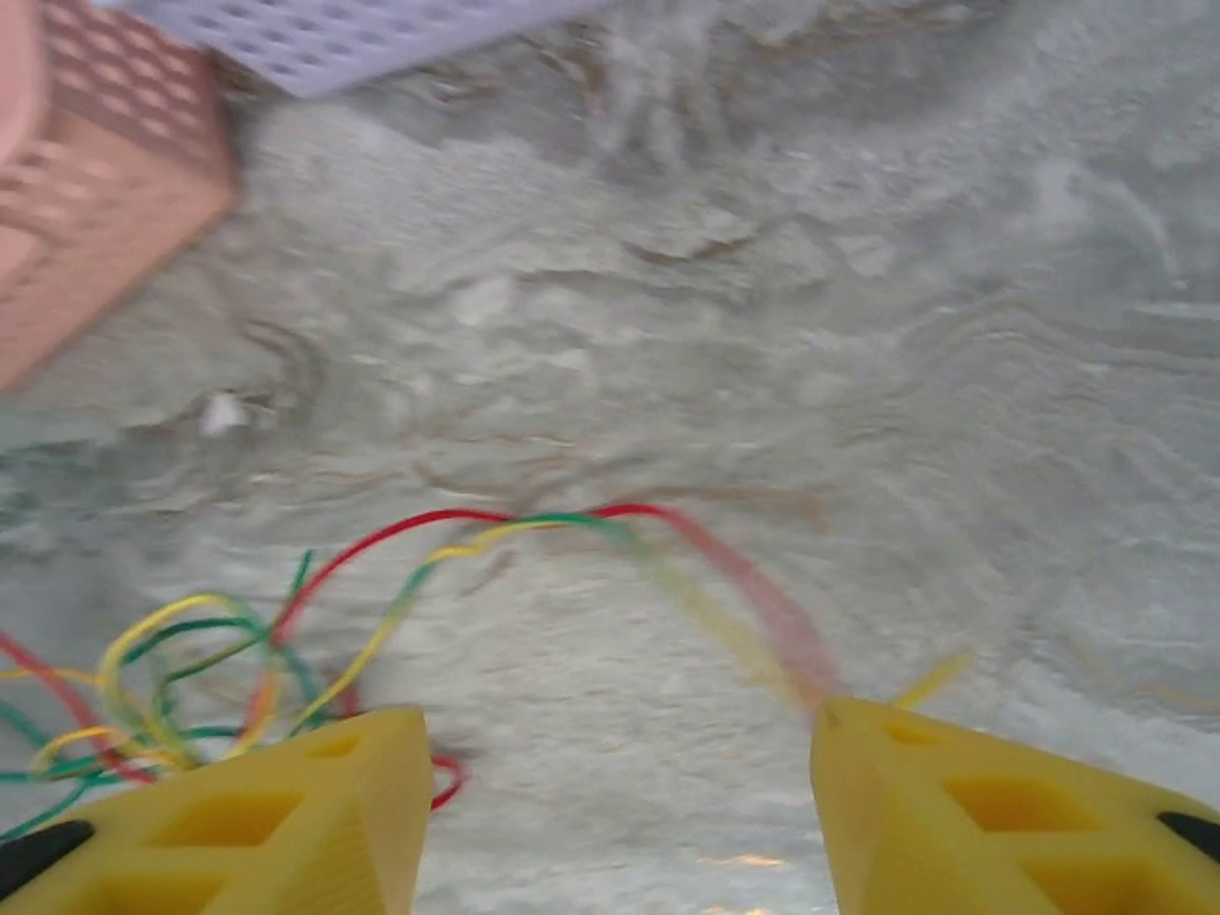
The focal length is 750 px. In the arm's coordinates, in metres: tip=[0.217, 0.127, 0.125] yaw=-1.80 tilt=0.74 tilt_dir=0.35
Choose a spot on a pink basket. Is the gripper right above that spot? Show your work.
Pink basket: pixel (117, 162)
Going straight down, the gripper lands at: (815, 651)
Offset right in the image ≈ -0.228 m
Offset up in the image ≈ 0.174 m
Image right, in the arm's axes = (cos(yaw), sin(yaw)) = (cos(-1.80), sin(-1.80)) = (-0.227, -0.974)
Image up, in the arm's axes = (-sin(yaw), cos(yaw)) = (0.974, -0.227)
Move = offset right × image right + offset up × image up = -0.228 × (-0.227, -0.974) + 0.174 × (0.974, -0.227) = (0.221, 0.183) m
New position = tip + move = (0.217, 0.127) + (0.221, 0.183) = (0.438, 0.310) m
Distance to move = √(0.221² + 0.183²) = 0.287 m
Lined up (within 0.02 m)? 0.287 ≥ 0.02, so no
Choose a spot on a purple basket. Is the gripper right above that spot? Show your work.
Purple basket: pixel (311, 46)
Going straight down, the gripper lands at: (815, 651)
Offset right in the image ≈ -0.156 m
Offset up in the image ≈ 0.209 m
Image right, in the arm's axes = (cos(yaw), sin(yaw)) = (cos(-1.80), sin(-1.80)) = (-0.227, -0.974)
Image up, in the arm's axes = (-sin(yaw), cos(yaw)) = (0.974, -0.227)
Move = offset right × image right + offset up × image up = -0.156 × (-0.227, -0.974) + 0.209 × (0.974, -0.227) = (0.239, 0.105) m
New position = tip + move = (0.217, 0.127) + (0.239, 0.105) = (0.456, 0.232) m
Distance to move = √(0.239² + 0.105²) = 0.261 m
Lined up (within 0.02 m)? 0.261 ≥ 0.02, so no
